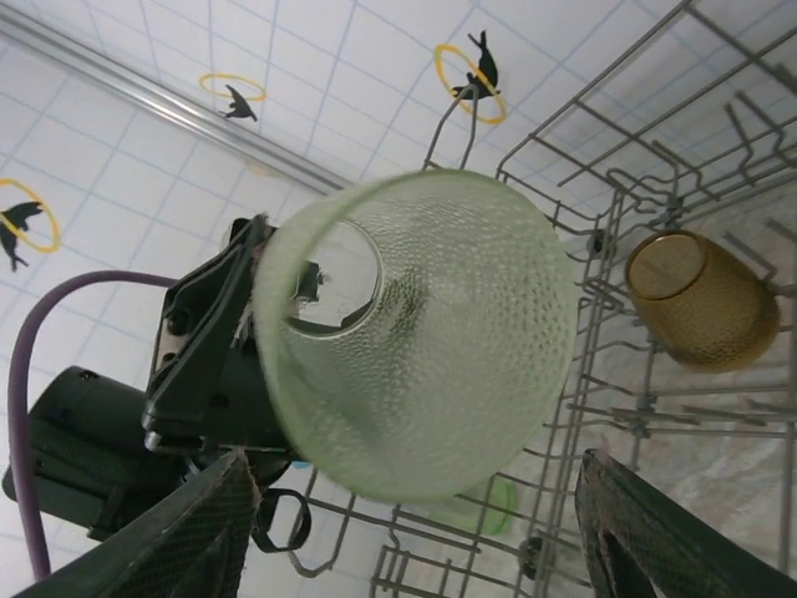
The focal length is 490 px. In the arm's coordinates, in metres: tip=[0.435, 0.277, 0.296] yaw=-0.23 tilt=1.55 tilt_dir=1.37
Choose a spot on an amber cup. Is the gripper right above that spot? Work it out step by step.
Amber cup: at (700, 300)
Spot straight below the gripper: right of the image
Error right in the image ≈ 0.031 m (measured parallel to the ground, though from here the point appears left of the landing spot)
Error up in the image ≈ 0.176 m
Image right, in the arm's axes = (cos(yaw), sin(yaw)) = (cos(-0.23), sin(-0.23)) = (0.974, -0.228)
Image up, in the arm's axes = (-sin(yaw), cos(yaw)) = (0.228, 0.974)
Move = error right * image right + error up * image up = 0.031 * (0.974, -0.228) + 0.176 * (0.228, 0.974) = (0.070, 0.164) m
Goal = tip + move = (0.435, 0.277) + (0.070, 0.164) = (0.505, 0.441) m
Distance to move = sqrt(0.070^2 + 0.164^2) = 0.178 m
Lined up (within 0.02 m)? 0.178 >= 0.02, so no
